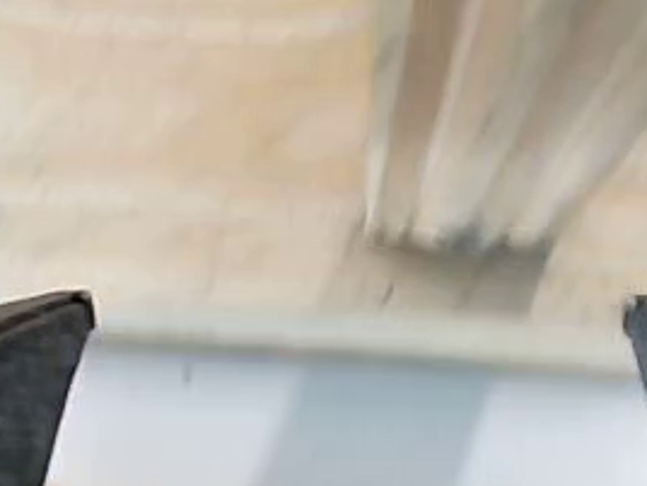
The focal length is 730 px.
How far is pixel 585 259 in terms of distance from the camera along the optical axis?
0.14m

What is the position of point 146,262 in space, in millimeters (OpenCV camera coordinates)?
(-39, 4, 161)

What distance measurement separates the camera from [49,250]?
0.546 feet

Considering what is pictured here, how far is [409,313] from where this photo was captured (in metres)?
0.15

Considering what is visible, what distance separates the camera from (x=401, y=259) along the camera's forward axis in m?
0.15

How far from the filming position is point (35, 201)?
0.17m

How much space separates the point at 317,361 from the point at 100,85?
3.57 inches

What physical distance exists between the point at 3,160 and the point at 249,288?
7.6 centimetres

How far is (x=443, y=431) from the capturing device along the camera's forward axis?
15.1cm

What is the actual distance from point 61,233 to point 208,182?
3.6 cm

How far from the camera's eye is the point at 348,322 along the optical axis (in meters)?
0.15

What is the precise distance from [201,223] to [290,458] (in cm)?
5.4

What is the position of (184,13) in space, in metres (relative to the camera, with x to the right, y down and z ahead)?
(-0.037, -0.062, 0.196)

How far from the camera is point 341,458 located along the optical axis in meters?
0.15

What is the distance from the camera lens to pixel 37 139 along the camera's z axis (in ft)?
0.60

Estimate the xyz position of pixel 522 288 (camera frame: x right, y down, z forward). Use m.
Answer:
(0.040, 0.009, 0.144)

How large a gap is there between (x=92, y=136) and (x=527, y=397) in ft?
0.39
